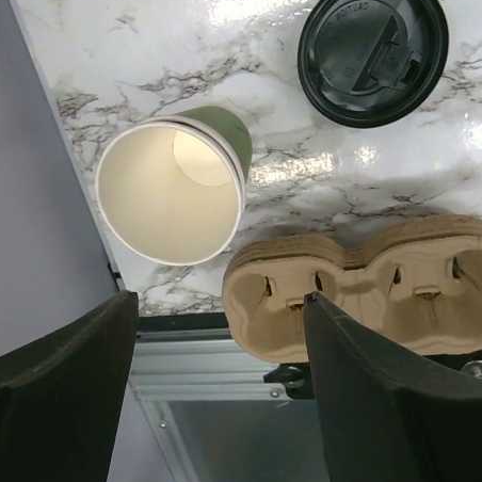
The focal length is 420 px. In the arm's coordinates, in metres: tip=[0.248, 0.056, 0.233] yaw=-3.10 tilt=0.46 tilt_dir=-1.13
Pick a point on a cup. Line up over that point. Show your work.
Cup: pixel (172, 175)
Spot straight below the gripper: (280, 152)
Gap right in the image: about -0.084 m
Gap up in the image: about -0.014 m
Image right, in the arm's axes = (cos(yaw), sin(yaw)) = (cos(-3.10), sin(-3.10)) = (-0.999, -0.042)
Image up, in the arm's axes = (-sin(yaw), cos(yaw)) = (0.042, -0.999)
Move = gap right * image right + gap up * image up = -0.084 * (-0.999, -0.042) + (-0.014) * (0.042, -0.999) = (0.083, 0.018) m
Target = tip + move = (0.248, 0.056) + (0.083, 0.018) = (0.331, 0.074) m
Distance to move = sqrt(0.083^2 + 0.018^2) = 0.085 m
Lined up before the move (within 0.02 m)? 0.085 >= 0.02, so no
